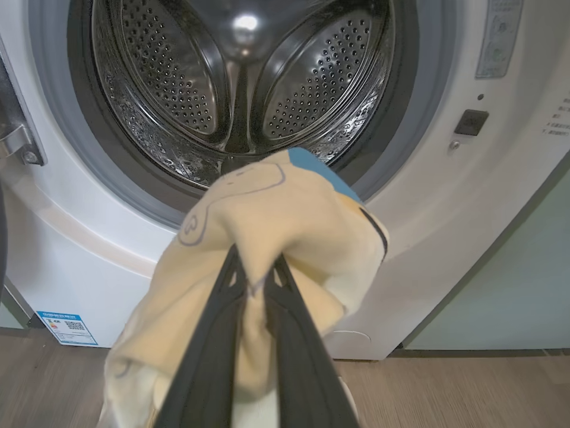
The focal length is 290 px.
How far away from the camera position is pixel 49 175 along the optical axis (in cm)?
26.4

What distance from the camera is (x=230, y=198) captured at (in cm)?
10.0

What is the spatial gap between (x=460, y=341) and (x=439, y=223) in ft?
1.09

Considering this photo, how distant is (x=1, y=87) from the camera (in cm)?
19.9

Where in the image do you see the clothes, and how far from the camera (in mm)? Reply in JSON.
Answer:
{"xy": [288, 208], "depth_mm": 102}

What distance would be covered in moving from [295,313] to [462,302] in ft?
1.51

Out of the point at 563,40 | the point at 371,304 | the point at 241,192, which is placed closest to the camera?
the point at 241,192

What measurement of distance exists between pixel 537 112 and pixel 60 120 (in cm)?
40.0

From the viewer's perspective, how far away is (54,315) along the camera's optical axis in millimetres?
415

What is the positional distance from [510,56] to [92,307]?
55.5 cm

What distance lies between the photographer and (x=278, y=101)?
56.7cm

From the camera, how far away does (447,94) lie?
0.805 ft

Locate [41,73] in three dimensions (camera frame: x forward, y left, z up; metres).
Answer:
(0.200, 0.192, 0.111)

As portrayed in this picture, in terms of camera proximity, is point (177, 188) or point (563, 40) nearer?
point (563, 40)

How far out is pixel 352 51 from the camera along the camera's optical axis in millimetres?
528

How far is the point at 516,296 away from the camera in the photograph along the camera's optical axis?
44.3 centimetres

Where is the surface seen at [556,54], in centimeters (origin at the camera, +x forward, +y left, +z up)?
(21.4, -19.8, 11.6)

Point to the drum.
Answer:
(234, 89)

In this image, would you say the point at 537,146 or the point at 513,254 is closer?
the point at 537,146
